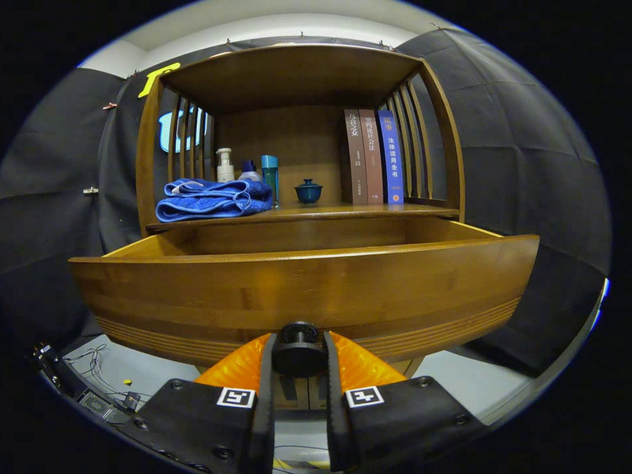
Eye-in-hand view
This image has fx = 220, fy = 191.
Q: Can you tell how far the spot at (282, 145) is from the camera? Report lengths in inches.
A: 23 inches
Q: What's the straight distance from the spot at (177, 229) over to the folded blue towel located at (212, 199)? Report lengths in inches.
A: 5 inches
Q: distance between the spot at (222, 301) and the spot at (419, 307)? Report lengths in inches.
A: 6 inches
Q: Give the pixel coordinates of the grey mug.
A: not found
